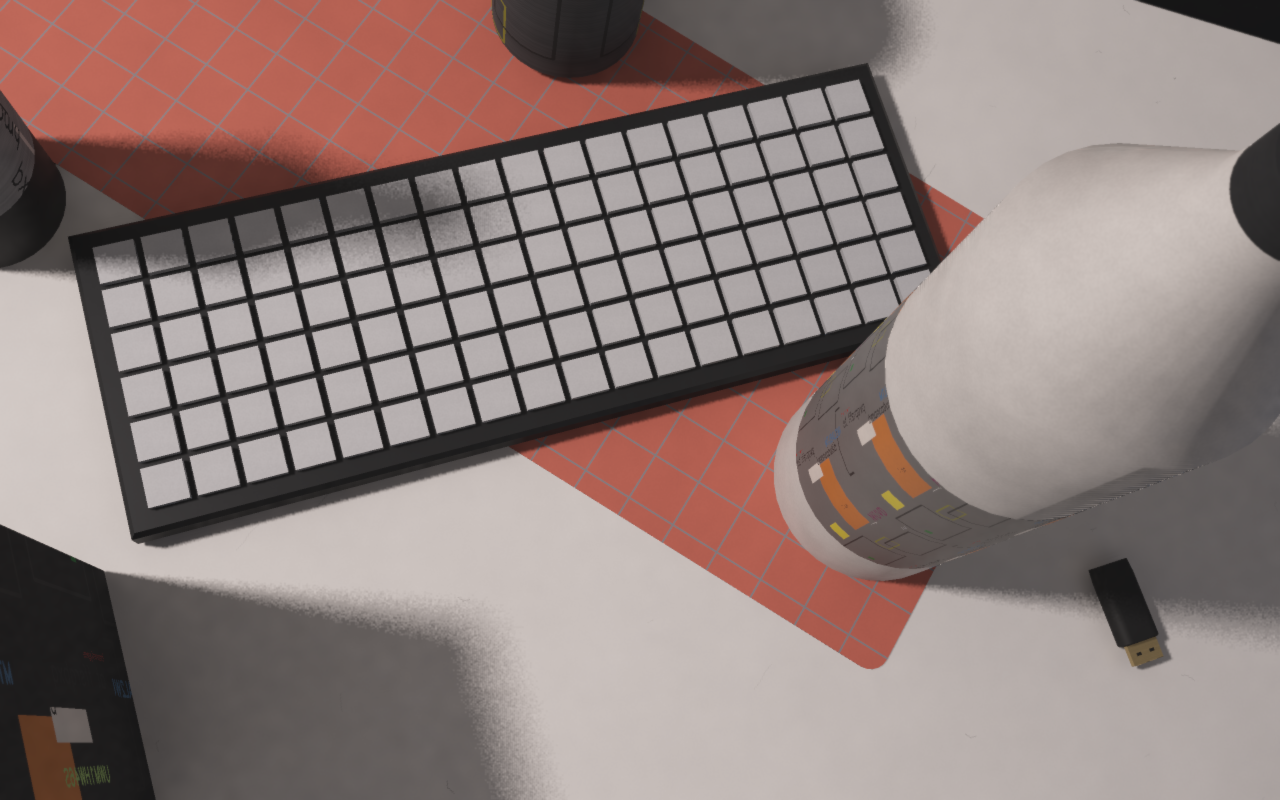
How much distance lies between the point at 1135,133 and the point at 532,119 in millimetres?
289

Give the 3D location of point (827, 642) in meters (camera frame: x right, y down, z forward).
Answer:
(0.078, 0.101, 0.526)

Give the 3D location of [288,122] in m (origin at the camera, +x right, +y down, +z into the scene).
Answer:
(-0.154, -0.122, 0.556)

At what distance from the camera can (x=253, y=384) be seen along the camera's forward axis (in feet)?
1.66

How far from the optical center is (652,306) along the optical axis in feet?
1.76

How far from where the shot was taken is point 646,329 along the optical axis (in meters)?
0.53

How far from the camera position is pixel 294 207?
52.8 centimetres

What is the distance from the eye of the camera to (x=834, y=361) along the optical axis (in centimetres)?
55.8

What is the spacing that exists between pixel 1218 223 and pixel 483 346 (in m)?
0.32

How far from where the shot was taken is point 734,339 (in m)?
0.54

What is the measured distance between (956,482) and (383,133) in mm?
312

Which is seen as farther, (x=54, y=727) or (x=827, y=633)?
(x=827, y=633)

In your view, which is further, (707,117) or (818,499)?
(707,117)

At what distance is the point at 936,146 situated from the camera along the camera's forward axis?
1.945 feet

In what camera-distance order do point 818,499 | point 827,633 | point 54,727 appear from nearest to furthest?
point 54,727 → point 818,499 → point 827,633

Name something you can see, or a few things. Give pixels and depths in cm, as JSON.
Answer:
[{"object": "plug", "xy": [1126, 611], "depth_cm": 53.5}]

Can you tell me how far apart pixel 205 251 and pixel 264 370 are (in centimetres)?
5.6

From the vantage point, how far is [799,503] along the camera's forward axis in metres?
0.51
